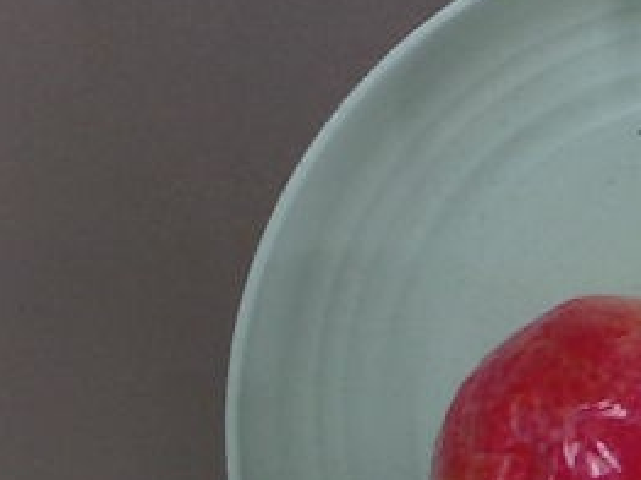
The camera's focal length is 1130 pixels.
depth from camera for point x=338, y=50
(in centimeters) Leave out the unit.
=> 27.3
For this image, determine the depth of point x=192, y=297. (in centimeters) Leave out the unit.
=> 28.8
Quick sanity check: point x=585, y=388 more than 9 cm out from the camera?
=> yes
